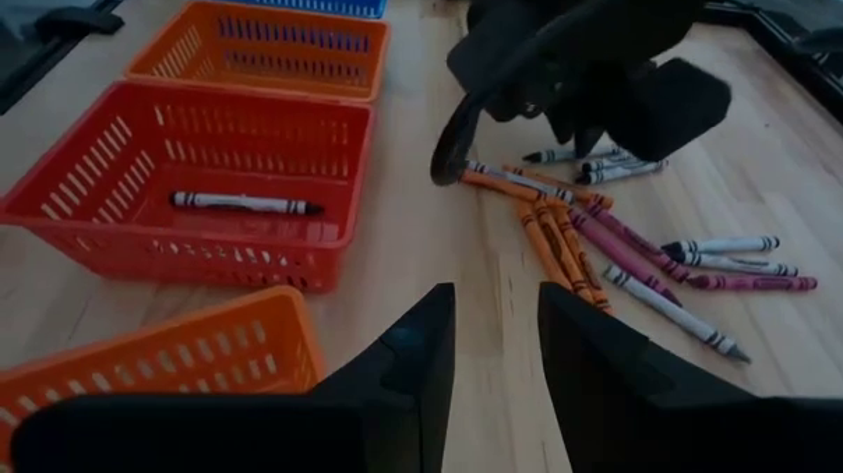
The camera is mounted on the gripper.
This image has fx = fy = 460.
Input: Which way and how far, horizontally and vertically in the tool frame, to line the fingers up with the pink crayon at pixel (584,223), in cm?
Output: right 8 cm, down 5 cm
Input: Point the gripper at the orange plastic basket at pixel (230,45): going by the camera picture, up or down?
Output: up
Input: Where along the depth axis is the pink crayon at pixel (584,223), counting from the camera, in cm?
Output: around 31 cm
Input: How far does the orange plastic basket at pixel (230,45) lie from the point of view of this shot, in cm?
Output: around 36 cm
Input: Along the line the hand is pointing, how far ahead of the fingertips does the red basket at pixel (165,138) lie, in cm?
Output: around 19 cm
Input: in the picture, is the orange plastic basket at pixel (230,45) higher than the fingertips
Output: yes
